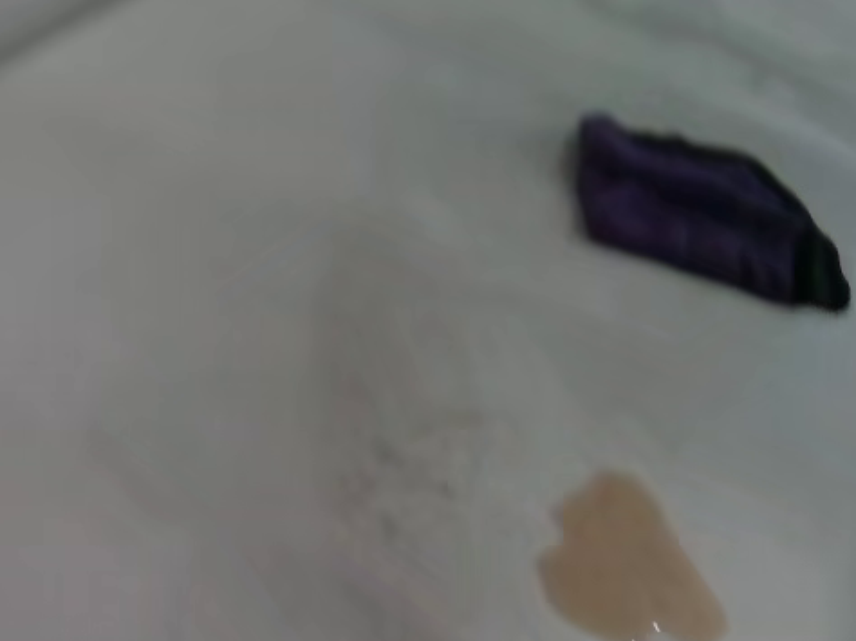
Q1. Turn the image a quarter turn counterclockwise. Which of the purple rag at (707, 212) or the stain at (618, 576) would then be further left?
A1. The purple rag.

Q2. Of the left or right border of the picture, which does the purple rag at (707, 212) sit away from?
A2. Left.

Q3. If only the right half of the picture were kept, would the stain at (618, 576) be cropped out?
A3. No.

